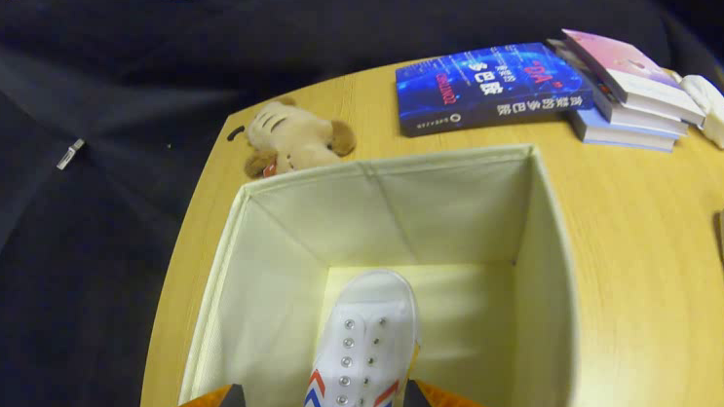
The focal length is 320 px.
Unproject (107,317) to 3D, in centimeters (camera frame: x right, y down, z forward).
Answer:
(-66.2, 30.7, 58.7)

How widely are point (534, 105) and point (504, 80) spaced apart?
0.059 m

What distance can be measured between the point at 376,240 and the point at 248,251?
0.108 meters

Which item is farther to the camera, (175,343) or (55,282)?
(55,282)

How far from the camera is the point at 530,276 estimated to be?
201 millimetres

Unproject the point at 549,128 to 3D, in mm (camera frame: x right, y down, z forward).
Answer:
(258, -133, 380)

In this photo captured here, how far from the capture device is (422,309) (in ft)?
0.936

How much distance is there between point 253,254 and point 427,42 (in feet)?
2.023

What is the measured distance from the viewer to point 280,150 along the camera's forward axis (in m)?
0.435

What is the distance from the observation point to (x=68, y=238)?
1.872ft

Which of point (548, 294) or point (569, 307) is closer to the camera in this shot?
point (569, 307)

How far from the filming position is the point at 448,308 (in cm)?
27.7

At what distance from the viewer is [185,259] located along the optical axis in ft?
1.537

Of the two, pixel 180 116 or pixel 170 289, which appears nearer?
pixel 170 289

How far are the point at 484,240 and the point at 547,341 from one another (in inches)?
4.78

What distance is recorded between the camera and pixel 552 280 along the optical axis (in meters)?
0.139

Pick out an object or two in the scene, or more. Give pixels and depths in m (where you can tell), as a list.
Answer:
- wooden table [643, 330]
- blue book [487, 87]: 0.381 m
- tan plush toy [297, 141]: 0.432 m
- white sneaker [364, 349]
- cream fabric storage box [395, 166]: 0.188 m

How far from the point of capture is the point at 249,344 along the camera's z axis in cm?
19.1
